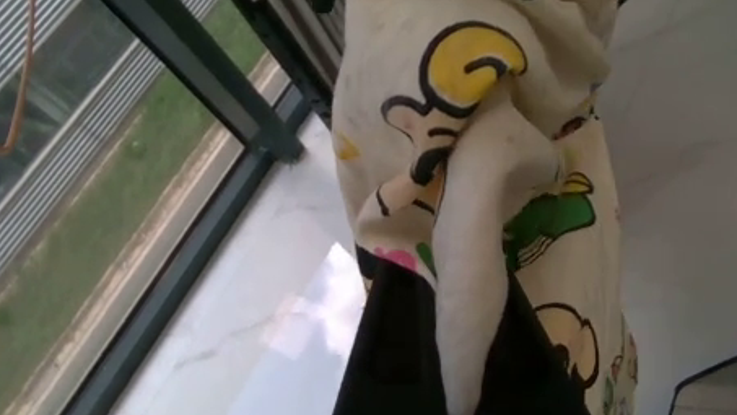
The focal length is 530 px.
Prompt: Along the viewing direction, how far away is point (236, 194) in m? Round it.
Response: 1.03 m

Prompt: Give me the direct distance from point (252, 340) to point (327, 327). Measure in m. Round it.
Response: 0.14 m

Prompt: If you measured straight from point (282, 316) to point (236, 194) with a ruler, what would you get in m? Round it.
Response: 0.27 m

Prompt: Tell me the distance from the camera to point (267, 282). Measure in m. Round it.
Response: 0.94 m

Prompt: Tell me the distance from the viewpoint to point (277, 214). Measure in m. Round it.
Response: 1.01 m

